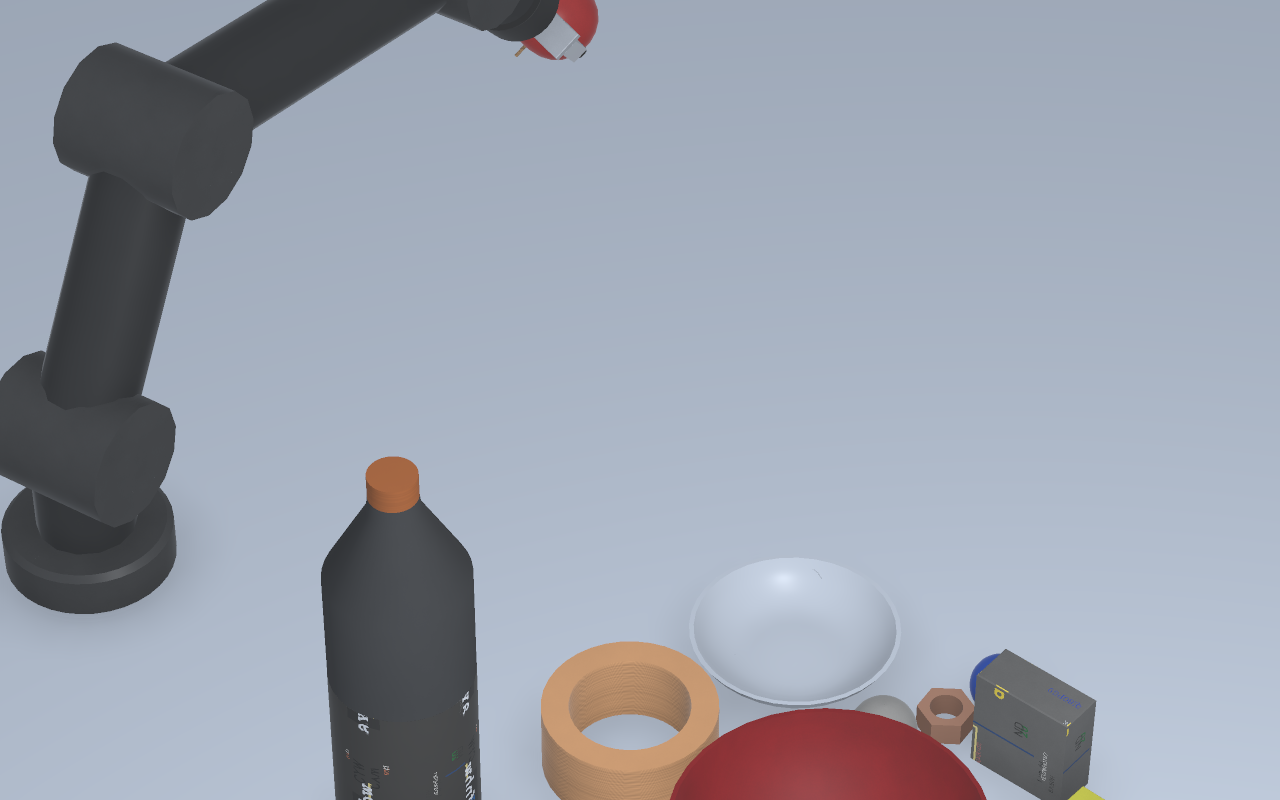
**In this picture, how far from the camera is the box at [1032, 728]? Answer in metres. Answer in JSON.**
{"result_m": 2.67}

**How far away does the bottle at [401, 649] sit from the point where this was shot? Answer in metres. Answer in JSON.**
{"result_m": 2.50}

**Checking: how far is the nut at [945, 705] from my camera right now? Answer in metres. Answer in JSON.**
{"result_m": 2.76}

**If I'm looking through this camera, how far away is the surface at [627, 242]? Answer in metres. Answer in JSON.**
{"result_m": 3.10}

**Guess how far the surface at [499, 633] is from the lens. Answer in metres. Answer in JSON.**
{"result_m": 2.81}

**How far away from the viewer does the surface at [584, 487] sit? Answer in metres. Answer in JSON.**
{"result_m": 2.92}

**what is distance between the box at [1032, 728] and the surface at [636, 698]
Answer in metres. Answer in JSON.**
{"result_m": 0.25}

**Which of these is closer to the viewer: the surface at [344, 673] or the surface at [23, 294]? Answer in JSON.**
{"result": "surface at [344, 673]"}

